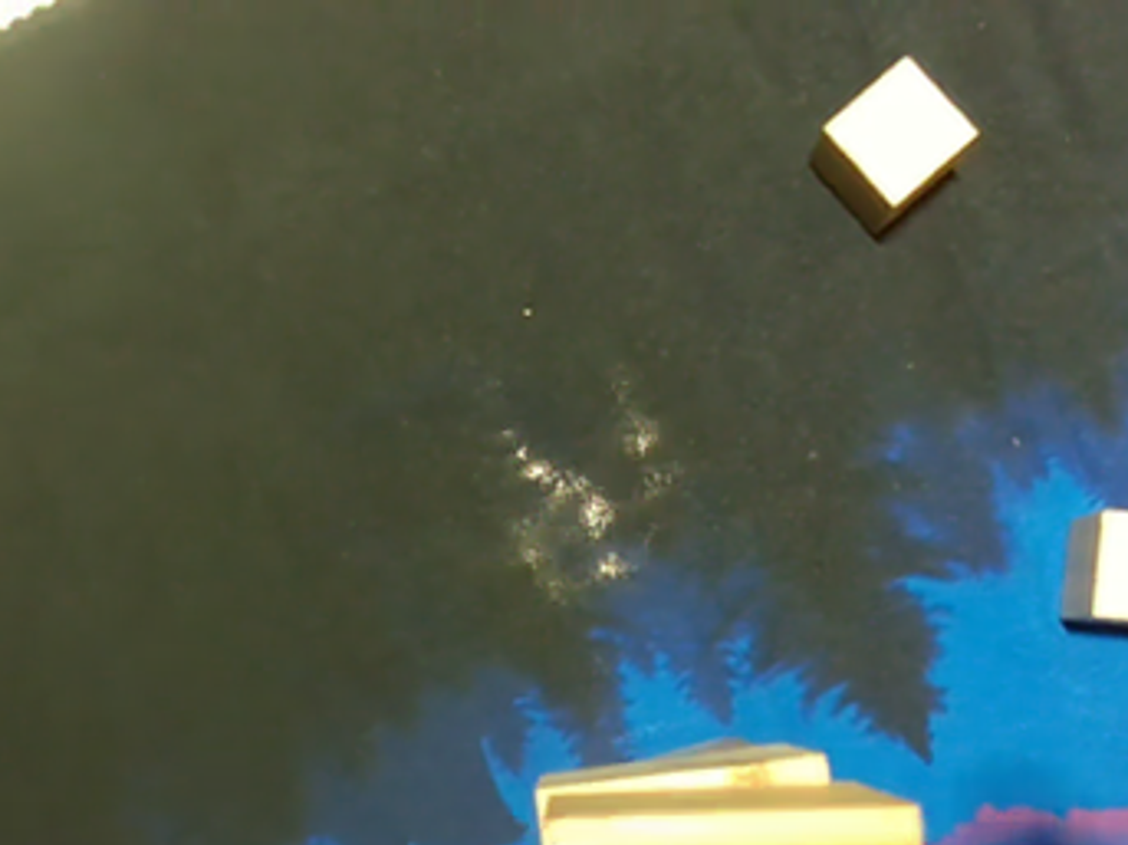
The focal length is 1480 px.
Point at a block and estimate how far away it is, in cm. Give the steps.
Pixel: (896, 143)
Edge pixels: (851, 101), (928, 186)
Apparent span = √((928 − 851)² + (186 − 101)²) = 115 px
Actual span ≈ 3.2 cm
Depth = focal length × actual span ÷ apparent span = 1480 × 3.2 ÷ 115 = 41.2 cm
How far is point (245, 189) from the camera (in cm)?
45.3
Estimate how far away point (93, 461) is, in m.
0.452
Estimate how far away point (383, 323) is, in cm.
44.8
